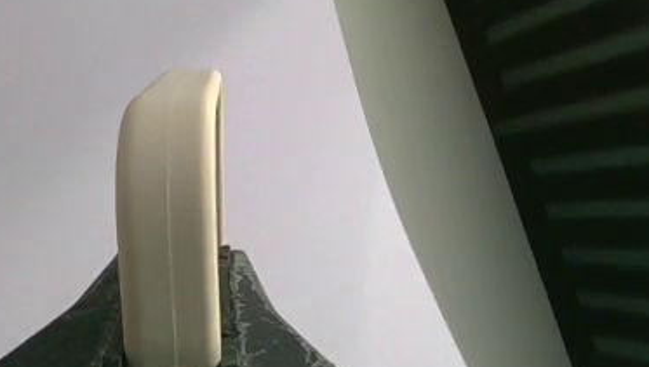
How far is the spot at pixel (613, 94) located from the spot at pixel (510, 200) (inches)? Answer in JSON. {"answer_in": 21.8}
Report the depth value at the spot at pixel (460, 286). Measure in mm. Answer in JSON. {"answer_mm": 2534}
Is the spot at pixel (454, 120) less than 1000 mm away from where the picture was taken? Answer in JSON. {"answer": false}
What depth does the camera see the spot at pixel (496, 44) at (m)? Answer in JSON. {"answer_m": 2.593}
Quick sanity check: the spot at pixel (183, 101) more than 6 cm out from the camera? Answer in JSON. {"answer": true}
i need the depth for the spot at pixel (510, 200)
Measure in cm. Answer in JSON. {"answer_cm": 268.3}
